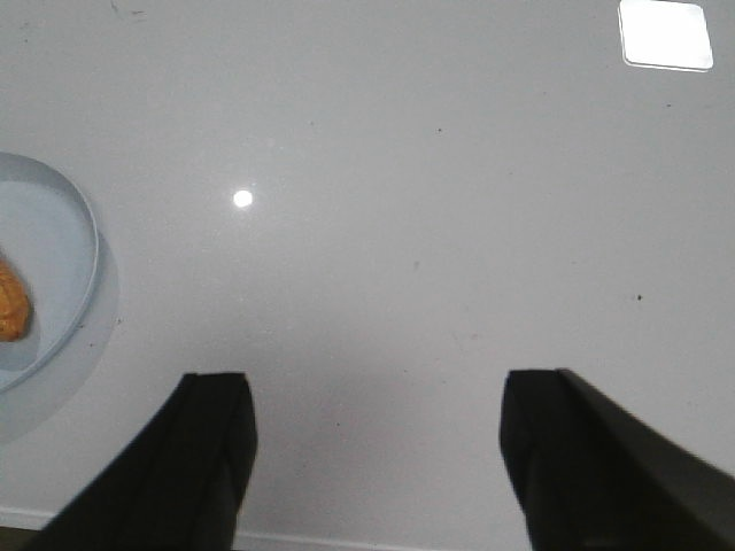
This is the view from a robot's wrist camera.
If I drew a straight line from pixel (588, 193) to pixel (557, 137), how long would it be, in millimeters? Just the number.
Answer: 53
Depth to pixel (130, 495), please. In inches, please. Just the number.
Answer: 3.1
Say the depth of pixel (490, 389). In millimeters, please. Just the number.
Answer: 358
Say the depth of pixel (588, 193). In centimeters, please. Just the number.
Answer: 42.0
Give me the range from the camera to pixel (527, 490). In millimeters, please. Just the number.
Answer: 97
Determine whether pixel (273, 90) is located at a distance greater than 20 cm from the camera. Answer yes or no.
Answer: yes
